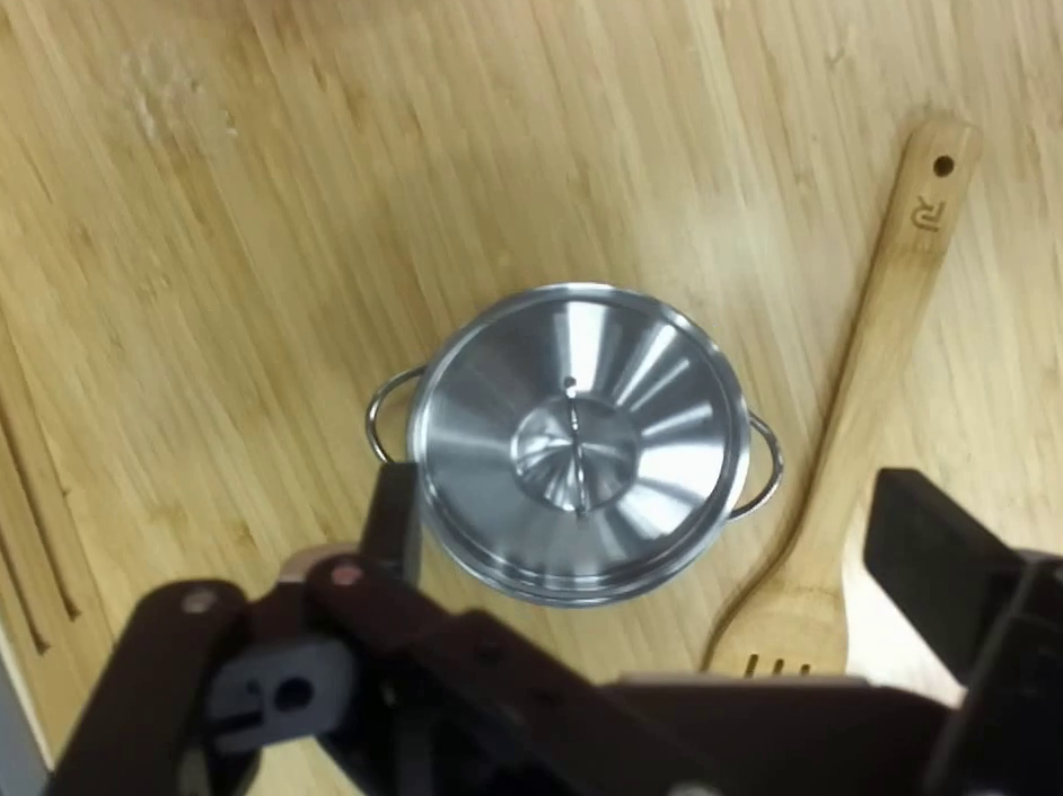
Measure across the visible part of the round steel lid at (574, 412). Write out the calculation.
True size ~ 11.7 cm
Edge pixels: (550, 287), (611, 600)
Size in the image = sqrt((611 - 550)**2 + (600 - 287)**2) = 319 px
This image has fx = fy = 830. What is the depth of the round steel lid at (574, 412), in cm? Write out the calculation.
Depth = focal length * true size / size in the image = 830 * 11.7 / 319 = 30.4 cm
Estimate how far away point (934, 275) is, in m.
0.323
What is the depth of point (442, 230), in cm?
33.8
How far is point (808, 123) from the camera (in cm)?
32.0
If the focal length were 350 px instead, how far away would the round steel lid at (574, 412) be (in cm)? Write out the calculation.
Depth = focal length * true size / size in the image = 350 * 11.7 / 319 = 12.8 cm
